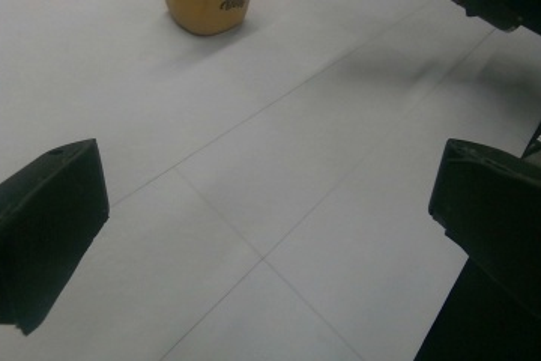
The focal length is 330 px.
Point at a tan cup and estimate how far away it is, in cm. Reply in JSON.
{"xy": [206, 17], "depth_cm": 30.6}
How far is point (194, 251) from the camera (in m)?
0.209
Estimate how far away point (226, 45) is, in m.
0.326
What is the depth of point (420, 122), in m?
0.323
